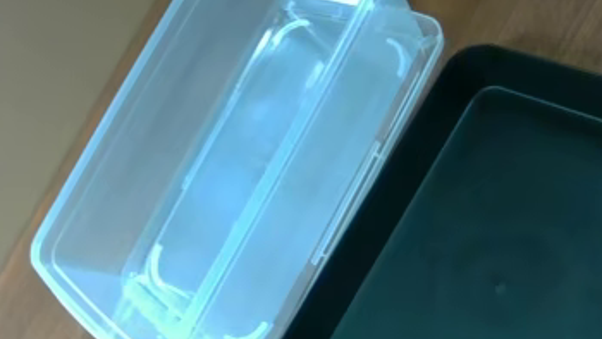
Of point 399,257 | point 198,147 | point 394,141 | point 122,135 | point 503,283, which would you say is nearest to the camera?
point 503,283

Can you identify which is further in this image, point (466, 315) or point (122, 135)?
point (122, 135)

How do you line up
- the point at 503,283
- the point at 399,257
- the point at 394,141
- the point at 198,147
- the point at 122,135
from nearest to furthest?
1. the point at 503,283
2. the point at 399,257
3. the point at 394,141
4. the point at 122,135
5. the point at 198,147

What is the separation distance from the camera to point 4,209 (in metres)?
0.617

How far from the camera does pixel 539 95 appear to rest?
36.8 cm

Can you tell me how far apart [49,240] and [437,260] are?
29.6 centimetres

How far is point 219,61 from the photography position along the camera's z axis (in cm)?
50.9

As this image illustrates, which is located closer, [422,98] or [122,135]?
[422,98]

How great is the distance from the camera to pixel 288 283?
16.22 inches

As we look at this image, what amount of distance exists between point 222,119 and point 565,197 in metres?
0.307

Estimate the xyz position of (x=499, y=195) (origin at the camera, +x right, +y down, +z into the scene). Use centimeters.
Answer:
(13.1, 1.7, 36.2)

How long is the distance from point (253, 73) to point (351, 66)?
184 millimetres

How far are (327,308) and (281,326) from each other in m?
0.047

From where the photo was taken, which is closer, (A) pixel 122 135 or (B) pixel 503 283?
(B) pixel 503 283

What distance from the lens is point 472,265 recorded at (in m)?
0.355

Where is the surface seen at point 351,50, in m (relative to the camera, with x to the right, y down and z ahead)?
(0.032, -0.074, 0.350)

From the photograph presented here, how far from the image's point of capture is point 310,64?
0.495 m

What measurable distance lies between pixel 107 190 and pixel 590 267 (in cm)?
36.5

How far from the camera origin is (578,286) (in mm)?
317

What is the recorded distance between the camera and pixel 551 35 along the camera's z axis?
386mm

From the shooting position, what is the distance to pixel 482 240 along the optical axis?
1.171ft

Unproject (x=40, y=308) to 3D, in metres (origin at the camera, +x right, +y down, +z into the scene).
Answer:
(-0.263, 0.141, 0.574)

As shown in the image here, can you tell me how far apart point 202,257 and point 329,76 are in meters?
0.214
